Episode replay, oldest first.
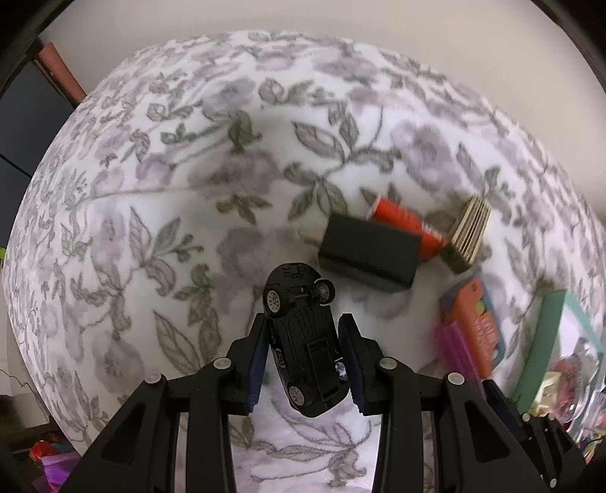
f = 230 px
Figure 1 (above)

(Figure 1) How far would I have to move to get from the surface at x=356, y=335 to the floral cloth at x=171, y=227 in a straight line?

Just about 15 centimeters.

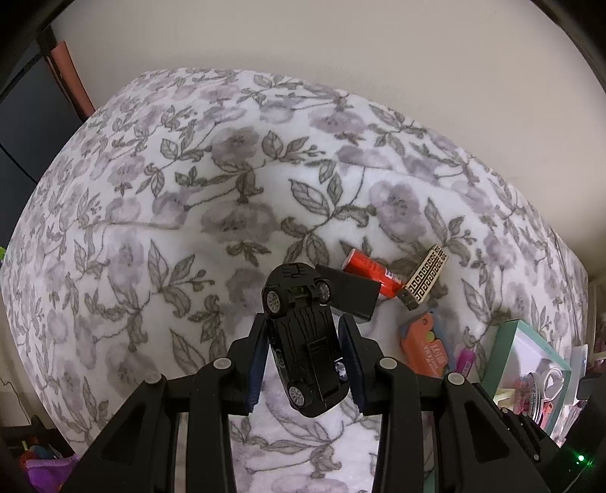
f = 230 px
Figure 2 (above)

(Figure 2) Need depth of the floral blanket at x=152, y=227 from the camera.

Around 22 centimeters.

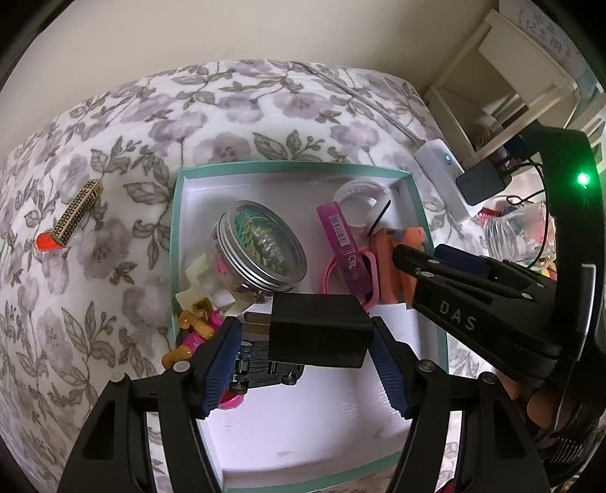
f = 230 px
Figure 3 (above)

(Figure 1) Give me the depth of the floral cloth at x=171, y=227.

16 centimeters or so.

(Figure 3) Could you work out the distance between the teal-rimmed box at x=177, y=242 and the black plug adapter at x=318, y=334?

About 13 centimeters.

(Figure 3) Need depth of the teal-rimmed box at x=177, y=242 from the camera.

Roughly 17 centimeters from the viewpoint.

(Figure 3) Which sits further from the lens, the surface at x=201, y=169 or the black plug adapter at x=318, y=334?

the surface at x=201, y=169

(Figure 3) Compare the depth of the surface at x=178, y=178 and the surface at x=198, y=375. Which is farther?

Farther: the surface at x=178, y=178

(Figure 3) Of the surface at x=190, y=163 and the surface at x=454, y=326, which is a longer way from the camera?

The surface at x=190, y=163.

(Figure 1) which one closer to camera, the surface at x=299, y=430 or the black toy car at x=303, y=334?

That would be the black toy car at x=303, y=334.

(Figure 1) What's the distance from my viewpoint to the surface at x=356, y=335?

Its depth is about 10 centimeters.

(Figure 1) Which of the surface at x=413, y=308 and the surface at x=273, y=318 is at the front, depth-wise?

The surface at x=273, y=318 is the nearer one.

